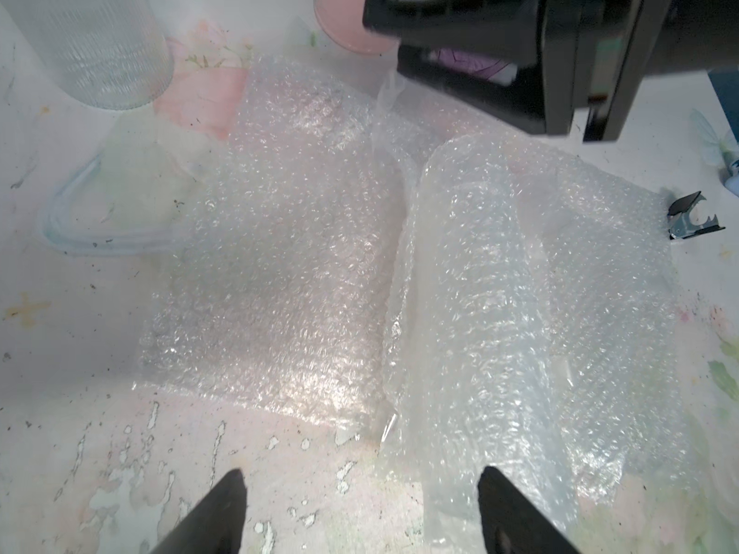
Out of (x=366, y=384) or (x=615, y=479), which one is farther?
(x=615, y=479)

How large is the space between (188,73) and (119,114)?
0.063m

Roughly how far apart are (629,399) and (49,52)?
54.5 cm

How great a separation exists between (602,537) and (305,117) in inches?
16.90

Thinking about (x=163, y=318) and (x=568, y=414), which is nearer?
(x=163, y=318)

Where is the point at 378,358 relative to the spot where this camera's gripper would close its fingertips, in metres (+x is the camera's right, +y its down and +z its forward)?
(0.009, 0.007, 0.154)

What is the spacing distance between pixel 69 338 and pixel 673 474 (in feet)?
1.704

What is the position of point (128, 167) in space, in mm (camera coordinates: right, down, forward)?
(-183, -78, 236)

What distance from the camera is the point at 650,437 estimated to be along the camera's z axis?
296 mm

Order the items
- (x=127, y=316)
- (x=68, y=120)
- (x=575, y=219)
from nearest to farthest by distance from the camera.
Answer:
(x=127, y=316), (x=68, y=120), (x=575, y=219)

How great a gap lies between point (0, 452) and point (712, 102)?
0.829 meters

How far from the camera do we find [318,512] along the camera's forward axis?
0.212 metres

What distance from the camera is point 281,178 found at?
263 millimetres

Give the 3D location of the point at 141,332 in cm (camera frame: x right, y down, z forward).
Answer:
(-15.9, 3.6, 21.2)

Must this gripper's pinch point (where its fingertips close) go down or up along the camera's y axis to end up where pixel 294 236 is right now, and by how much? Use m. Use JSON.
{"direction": "up", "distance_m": 0.085}

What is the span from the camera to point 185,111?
10.13 inches

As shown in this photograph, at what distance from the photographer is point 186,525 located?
6.7 centimetres

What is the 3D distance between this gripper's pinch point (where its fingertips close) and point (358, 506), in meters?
0.163

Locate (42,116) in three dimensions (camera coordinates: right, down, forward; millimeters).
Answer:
(-242, -112, 230)

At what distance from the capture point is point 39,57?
229mm

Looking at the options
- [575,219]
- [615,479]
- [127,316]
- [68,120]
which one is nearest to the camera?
[127,316]

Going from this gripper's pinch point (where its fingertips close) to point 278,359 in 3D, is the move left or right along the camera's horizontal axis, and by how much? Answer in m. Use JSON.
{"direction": "left", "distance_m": 0.067}

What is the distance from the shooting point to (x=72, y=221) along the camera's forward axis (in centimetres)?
21.8

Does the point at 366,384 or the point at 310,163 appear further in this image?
the point at 310,163

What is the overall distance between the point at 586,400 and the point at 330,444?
0.779ft

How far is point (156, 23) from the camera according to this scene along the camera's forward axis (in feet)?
0.876

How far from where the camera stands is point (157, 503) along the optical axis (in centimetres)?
19.1
